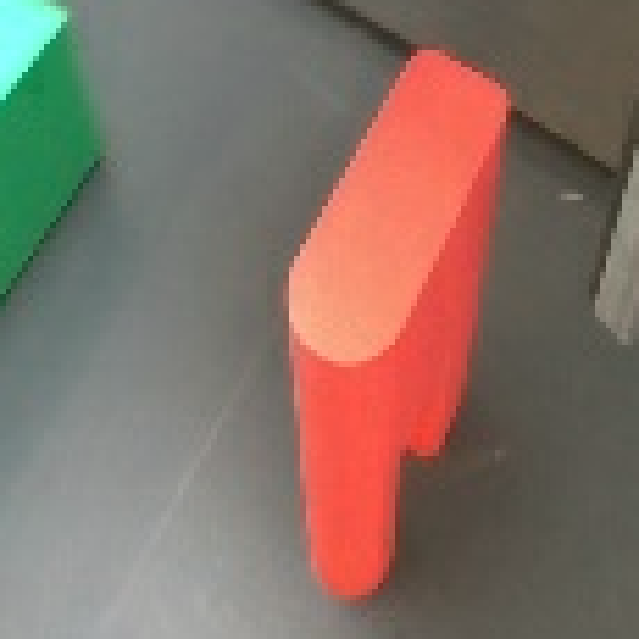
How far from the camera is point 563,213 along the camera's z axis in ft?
0.968

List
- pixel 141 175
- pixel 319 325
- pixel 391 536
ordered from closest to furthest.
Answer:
pixel 319 325 → pixel 391 536 → pixel 141 175

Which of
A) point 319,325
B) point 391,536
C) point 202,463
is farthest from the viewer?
point 202,463

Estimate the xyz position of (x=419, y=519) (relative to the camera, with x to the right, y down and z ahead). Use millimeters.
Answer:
(29, 43, 254)

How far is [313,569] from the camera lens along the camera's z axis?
0.816 ft

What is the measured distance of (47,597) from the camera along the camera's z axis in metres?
0.250

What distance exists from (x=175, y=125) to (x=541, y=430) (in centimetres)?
15.3

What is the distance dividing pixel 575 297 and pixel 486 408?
0.044 meters

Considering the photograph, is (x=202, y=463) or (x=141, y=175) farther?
(x=141, y=175)

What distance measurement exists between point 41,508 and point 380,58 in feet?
0.551

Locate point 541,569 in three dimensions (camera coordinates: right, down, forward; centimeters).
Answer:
(6.3, 5.3, 24.7)

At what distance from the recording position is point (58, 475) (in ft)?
0.868

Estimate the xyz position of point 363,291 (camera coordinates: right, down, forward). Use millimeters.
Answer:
(9, -4, 166)

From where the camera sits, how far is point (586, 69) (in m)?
0.289

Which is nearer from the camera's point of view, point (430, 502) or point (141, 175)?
point (430, 502)

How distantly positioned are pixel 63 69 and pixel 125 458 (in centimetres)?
9.4

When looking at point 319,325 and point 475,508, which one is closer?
point 319,325

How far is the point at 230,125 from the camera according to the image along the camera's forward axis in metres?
0.316

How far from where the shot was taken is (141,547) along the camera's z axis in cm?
25.5

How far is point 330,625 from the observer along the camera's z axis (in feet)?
0.799

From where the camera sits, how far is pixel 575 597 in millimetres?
243

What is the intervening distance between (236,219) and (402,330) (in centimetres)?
14.4

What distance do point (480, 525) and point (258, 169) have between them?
0.398 feet
